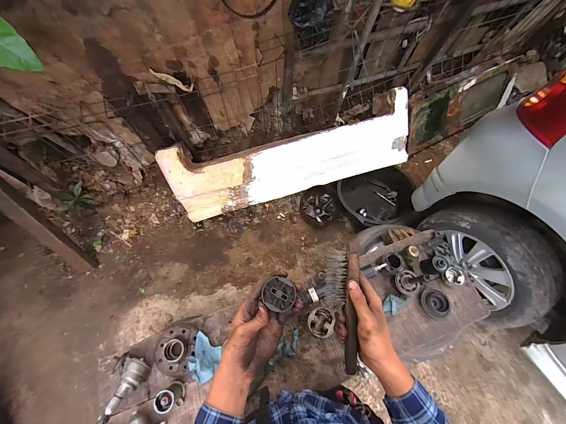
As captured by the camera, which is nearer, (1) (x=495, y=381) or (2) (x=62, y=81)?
(2) (x=62, y=81)

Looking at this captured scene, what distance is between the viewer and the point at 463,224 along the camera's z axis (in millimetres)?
1064

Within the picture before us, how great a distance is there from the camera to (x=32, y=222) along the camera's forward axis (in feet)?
3.256

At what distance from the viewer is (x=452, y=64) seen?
5.318 ft

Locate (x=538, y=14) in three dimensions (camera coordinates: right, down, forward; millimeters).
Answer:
(1594, -1234, 1502)

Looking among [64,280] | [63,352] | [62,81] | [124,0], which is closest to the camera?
[124,0]

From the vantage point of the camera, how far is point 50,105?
0.907m

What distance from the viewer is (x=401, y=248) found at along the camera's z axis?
2.960 feet

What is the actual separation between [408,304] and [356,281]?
25.60 inches

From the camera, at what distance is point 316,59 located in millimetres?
1234

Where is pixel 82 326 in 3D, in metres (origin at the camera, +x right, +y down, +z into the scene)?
(-1.011, 0.577, 1.212)

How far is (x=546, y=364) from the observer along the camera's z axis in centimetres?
93.5

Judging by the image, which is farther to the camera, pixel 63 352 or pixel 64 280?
pixel 64 280

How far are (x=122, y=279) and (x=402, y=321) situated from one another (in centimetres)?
136.9

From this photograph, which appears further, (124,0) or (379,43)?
(379,43)

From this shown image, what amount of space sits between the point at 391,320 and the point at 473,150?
778 millimetres

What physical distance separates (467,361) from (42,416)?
6.594 ft

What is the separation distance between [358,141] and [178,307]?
134.0cm

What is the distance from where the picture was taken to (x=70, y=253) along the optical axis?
1.157 meters

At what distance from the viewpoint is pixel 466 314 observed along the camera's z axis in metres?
0.848

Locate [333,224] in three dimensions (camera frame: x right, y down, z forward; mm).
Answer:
(314, 81, 1500)

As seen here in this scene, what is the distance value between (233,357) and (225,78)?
107.6 cm

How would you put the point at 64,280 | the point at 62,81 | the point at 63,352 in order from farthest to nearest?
the point at 64,280
the point at 63,352
the point at 62,81
